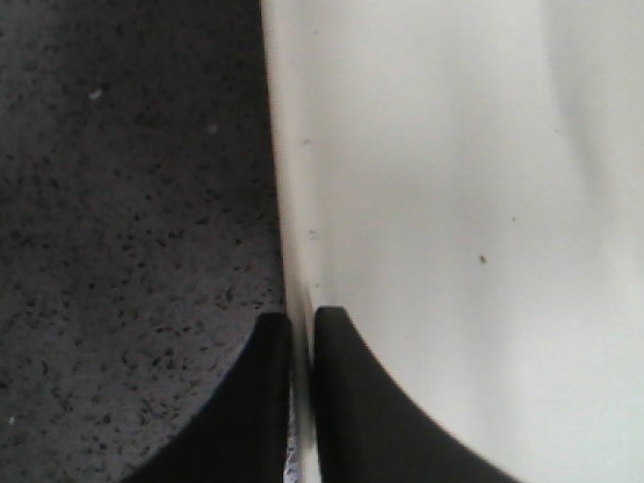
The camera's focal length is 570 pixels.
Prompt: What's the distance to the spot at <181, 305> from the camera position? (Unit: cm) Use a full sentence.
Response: The spot at <181, 305> is at a depth of 17.1 cm.

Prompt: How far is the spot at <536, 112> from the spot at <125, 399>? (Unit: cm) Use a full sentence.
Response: A straight line from the spot at <536, 112> to the spot at <125, 399> would be 14.1 cm long.

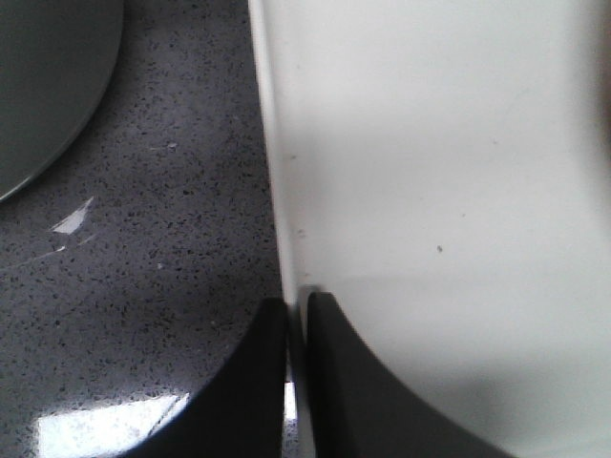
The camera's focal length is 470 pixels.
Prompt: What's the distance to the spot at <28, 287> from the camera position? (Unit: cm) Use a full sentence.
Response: The spot at <28, 287> is at a depth of 24.1 cm.

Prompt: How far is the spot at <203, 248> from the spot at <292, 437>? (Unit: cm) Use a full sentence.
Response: A straight line from the spot at <203, 248> to the spot at <292, 437> would be 10.7 cm long.

